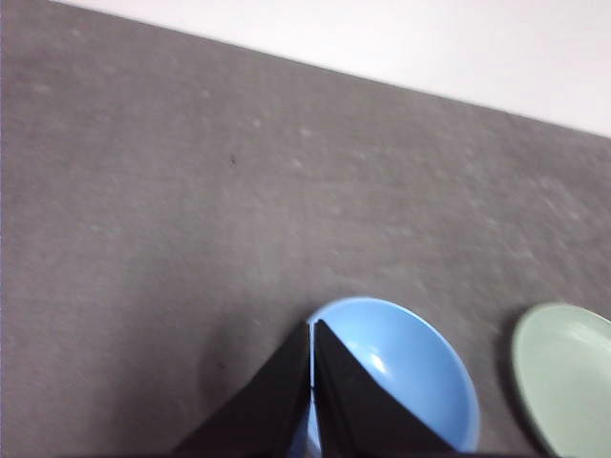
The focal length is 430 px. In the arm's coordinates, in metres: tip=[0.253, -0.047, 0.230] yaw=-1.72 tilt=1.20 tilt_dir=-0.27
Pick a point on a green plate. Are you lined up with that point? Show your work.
Green plate: pixel (568, 377)
Going straight down, the gripper lands: below the image
Offset right in the image ≈ 0.314 m
Offset up in the image ≈ 0.137 m
Image right, in the arm's axes = (cos(yaw), sin(yaw)) = (cos(-1.72), sin(-1.72)) = (-0.149, -0.989)
Image up, in the arm's axes = (-sin(yaw), cos(yaw)) = (0.989, -0.149)
Move = offset right × image right + offset up × image up = 0.314 × (-0.149, -0.989) + 0.137 × (0.989, -0.149) = (0.089, -0.331) m
Goal = tip + move = (0.253, -0.047) + (0.089, -0.331) = (0.342, -0.378) m
Distance to move = √(0.089² + (-0.331)²) = 0.343 m
Lined up (within 0.02 m)? 0.343 ≥ 0.02, so no
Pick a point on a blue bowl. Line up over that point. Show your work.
Blue bowl: pixel (410, 373)
Going straight down, the gripper lands: below the image
Offset right in the image ≈ 0.138 m
Offset up in the image ≈ 0.108 m
Image right, in the arm's axes = (cos(yaw), sin(yaw)) = (cos(-1.72), sin(-1.72)) = (-0.149, -0.989)
Image up, in the arm's axes = (-sin(yaw), cos(yaw)) = (0.989, -0.149)
Move = offset right × image right + offset up × image up = 0.138 × (-0.149, -0.989) + 0.108 × (0.989, -0.149) = (0.086, -0.153) m
Goal = tip + move = (0.253, -0.047) + (0.086, -0.153) = (0.339, -0.200) m
Distance to move = √(0.086² + (-0.153)²) = 0.176 m
Lined up before the move (within 0.02 m)? 0.176 ≥ 0.02, so no
